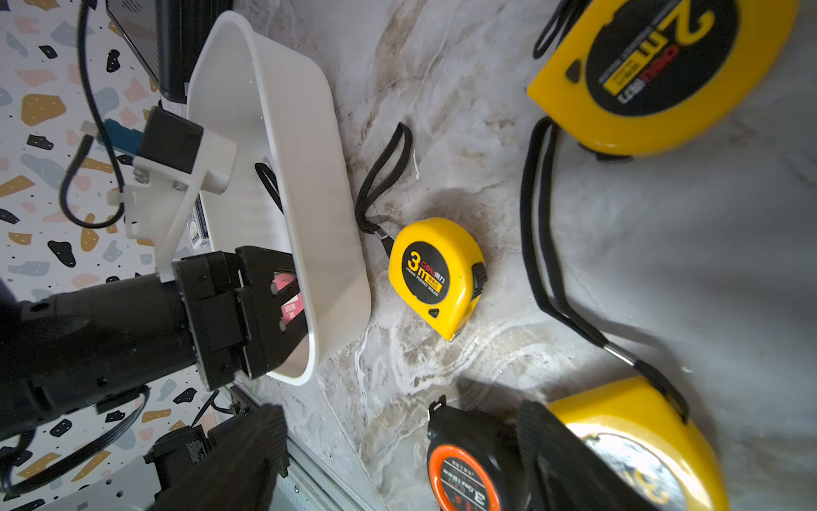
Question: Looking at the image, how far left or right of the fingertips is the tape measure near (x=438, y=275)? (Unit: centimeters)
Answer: right: 1.8 centimeters

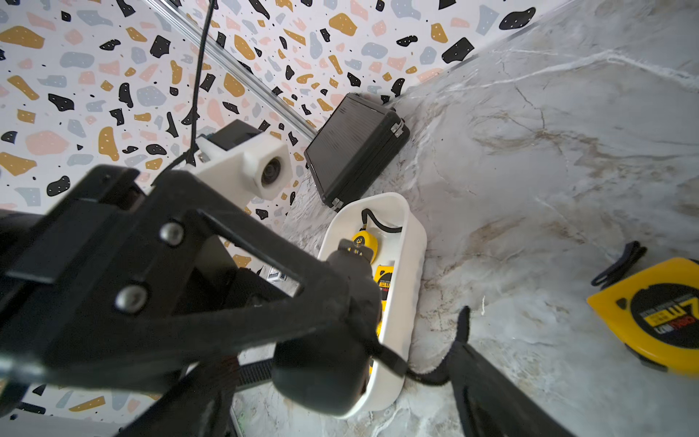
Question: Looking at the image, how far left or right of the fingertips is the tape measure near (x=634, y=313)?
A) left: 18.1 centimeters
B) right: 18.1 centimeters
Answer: B) right: 18.1 centimeters

